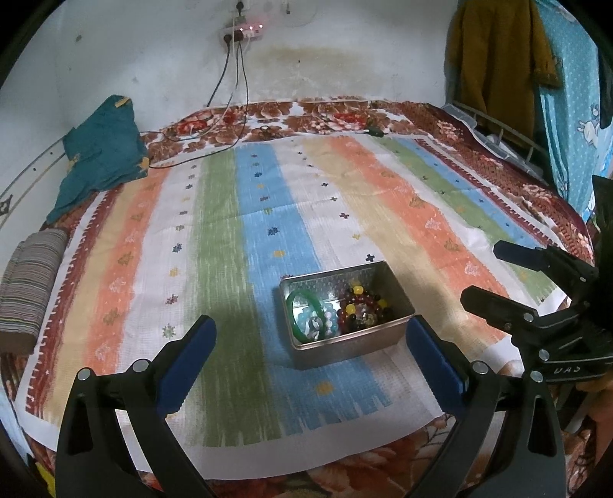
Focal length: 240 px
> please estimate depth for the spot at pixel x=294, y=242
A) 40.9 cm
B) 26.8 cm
A
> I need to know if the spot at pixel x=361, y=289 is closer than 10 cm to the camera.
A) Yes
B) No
B
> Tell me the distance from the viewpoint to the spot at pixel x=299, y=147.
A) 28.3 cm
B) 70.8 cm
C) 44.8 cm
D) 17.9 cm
B
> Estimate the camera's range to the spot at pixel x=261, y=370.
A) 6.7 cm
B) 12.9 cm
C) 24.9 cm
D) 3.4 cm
C
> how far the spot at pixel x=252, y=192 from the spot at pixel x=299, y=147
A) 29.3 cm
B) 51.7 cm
A
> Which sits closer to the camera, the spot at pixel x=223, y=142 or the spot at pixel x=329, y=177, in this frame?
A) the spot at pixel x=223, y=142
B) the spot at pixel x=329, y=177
B
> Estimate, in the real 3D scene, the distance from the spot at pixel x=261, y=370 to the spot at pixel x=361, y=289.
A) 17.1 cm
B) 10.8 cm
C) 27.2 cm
A
